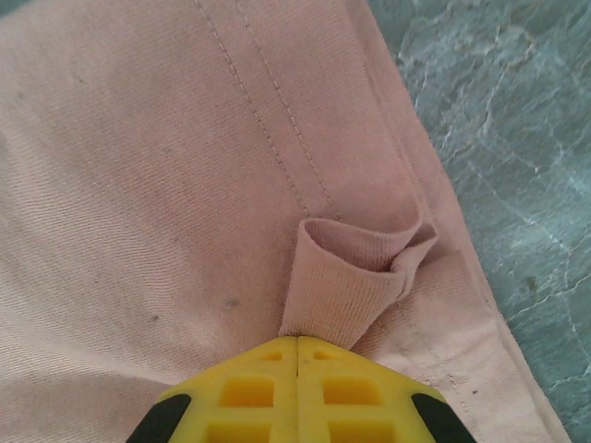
Query: How far is the spot at pixel [246, 315] from where the picture was taken? Tell me briefly.
Result: The spot at pixel [246, 315] sits 0.105 m from the camera.
Query: If I'm looking through this camera, how far away is the spot at pixel [112, 102]? Answer in a sentence.
Result: The distance from the camera to the spot at pixel [112, 102] comes out to 0.089 m.
Query: depth from camera for the spot at pixel [549, 134]
Answer in a sentence.
Result: Looking through the camera, the spot at pixel [549, 134] is about 0.094 m away.
Query: Depth comparison between the spot at pixel [216, 361] and the spot at pixel [349, 382]: which is farther? Answer in a sentence.
Result: Out of the spot at pixel [216, 361] and the spot at pixel [349, 382], the one further from the camera is the spot at pixel [216, 361].
Query: What's the depth to the spot at pixel [186, 38]? Answer in a sentence.
Result: In this image, the depth of the spot at pixel [186, 38] is roughly 0.085 m.
Query: Please tell me the depth of the spot at pixel [301, 42] as seen from the camera. Tell me briefly.
Result: The spot at pixel [301, 42] sits 0.085 m from the camera.
